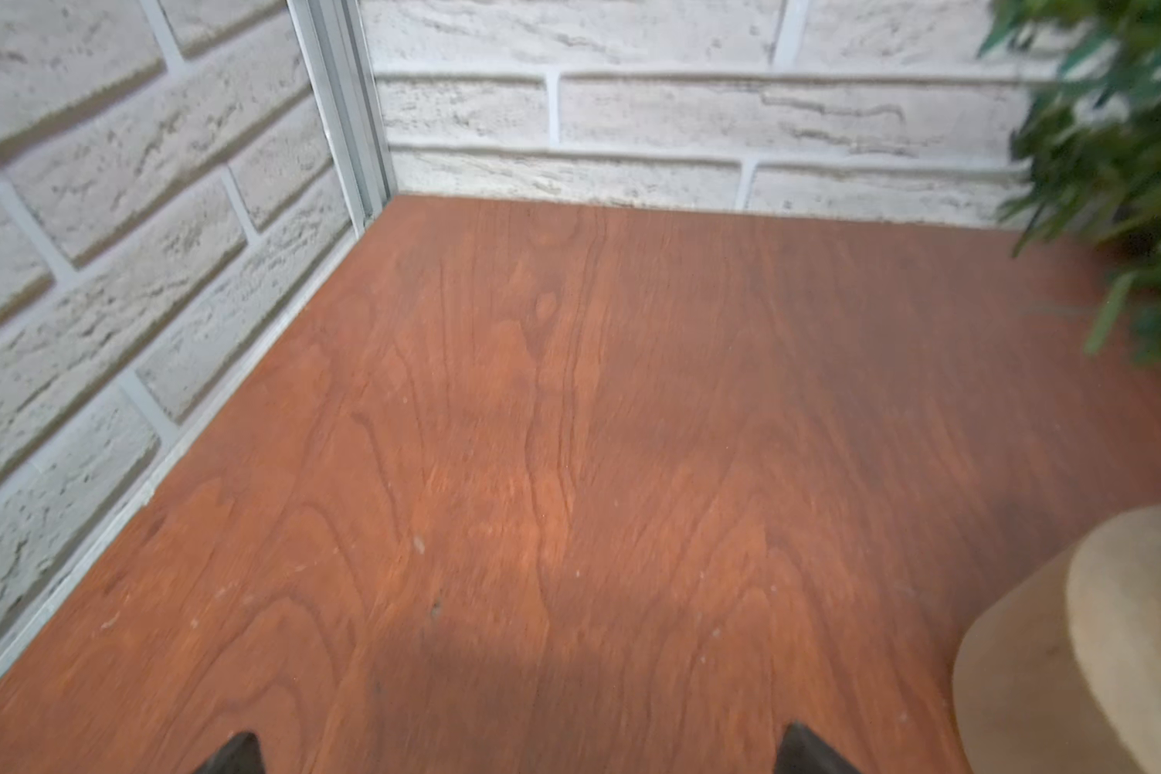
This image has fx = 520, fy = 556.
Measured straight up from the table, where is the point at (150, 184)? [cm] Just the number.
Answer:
8.4
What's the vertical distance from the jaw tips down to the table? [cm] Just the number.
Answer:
7.2
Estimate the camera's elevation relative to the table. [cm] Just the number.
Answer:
17.6
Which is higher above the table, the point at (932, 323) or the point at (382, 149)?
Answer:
point at (382, 149)
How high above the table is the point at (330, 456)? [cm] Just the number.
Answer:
0.0
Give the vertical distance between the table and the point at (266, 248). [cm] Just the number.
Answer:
2.2
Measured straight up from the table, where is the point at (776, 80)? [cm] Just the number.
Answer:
6.2
